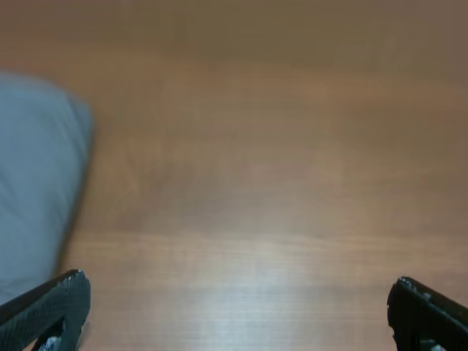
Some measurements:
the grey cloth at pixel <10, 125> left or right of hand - Left.
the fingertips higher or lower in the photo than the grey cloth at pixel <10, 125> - Lower.
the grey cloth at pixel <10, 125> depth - 36.6 centimeters.
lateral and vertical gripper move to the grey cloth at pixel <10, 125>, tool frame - 27.1 centimeters to the left; 3.5 centimeters down.
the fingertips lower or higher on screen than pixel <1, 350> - Higher.
